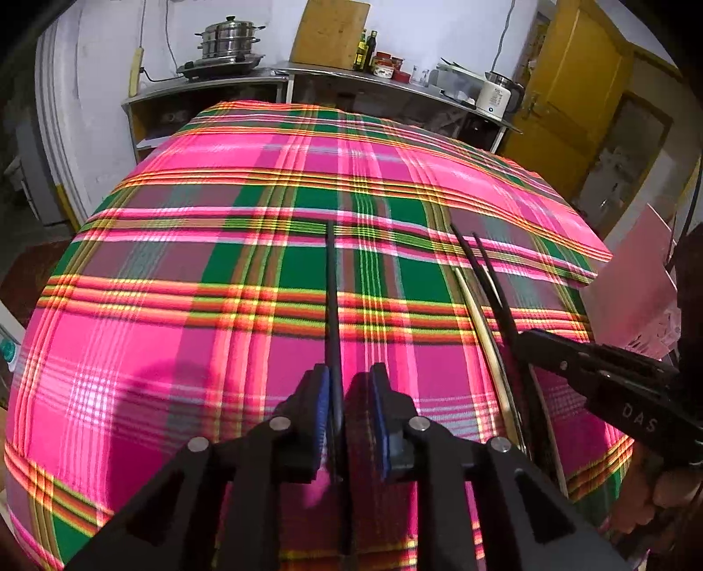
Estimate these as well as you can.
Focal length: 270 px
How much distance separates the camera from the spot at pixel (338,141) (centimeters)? 29.7 centimeters
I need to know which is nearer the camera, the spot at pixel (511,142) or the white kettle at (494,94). The white kettle at (494,94)
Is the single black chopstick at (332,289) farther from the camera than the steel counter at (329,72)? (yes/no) No
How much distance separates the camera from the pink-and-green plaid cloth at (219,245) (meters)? 0.161 meters
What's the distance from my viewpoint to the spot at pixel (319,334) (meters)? 0.139 meters
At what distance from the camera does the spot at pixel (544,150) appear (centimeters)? 109.1 centimeters
